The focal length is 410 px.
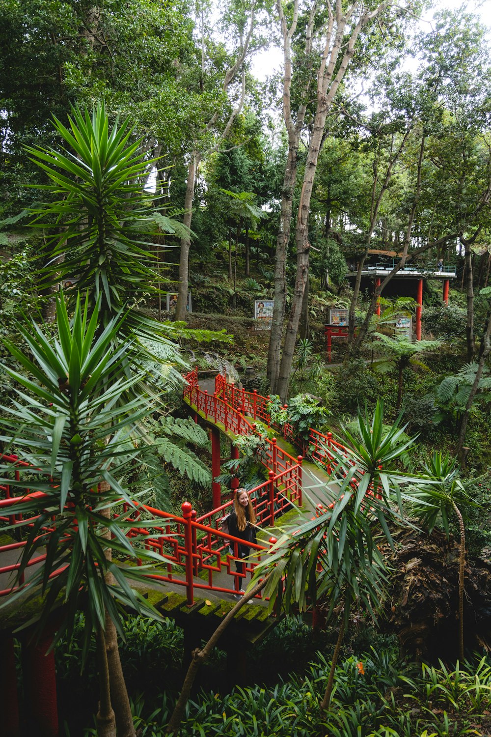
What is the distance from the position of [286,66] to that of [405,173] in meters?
23.2

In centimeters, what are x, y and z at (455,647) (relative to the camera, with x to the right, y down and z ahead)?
(234, 310, 460)

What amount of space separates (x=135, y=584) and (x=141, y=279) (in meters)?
3.76

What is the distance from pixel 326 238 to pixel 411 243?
14.1m

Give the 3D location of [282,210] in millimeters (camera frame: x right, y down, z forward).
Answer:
(1086, -4638, 12125)

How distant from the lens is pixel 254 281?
2438cm

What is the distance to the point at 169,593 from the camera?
4.74 m

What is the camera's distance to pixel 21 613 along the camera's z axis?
3.48m

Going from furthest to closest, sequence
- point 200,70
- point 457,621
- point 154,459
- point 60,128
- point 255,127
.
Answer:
point 255,127, point 200,70, point 154,459, point 457,621, point 60,128

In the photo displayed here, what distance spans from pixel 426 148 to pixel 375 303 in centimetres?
563

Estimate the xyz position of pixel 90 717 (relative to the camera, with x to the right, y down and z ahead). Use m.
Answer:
(-1.63, 3.66, 4.35)

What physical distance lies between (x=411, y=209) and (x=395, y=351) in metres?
5.60

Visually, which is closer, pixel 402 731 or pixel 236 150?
pixel 402 731

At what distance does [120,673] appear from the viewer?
2615mm

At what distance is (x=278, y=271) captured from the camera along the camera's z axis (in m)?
12.0

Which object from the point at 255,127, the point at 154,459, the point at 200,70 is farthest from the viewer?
the point at 255,127

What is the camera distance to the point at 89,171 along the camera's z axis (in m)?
2.64

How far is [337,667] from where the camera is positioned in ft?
14.6

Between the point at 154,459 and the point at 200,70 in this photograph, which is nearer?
the point at 154,459

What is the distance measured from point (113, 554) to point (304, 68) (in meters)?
12.6

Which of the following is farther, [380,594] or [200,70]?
[200,70]

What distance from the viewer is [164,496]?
7602mm

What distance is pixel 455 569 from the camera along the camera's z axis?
4.66 meters
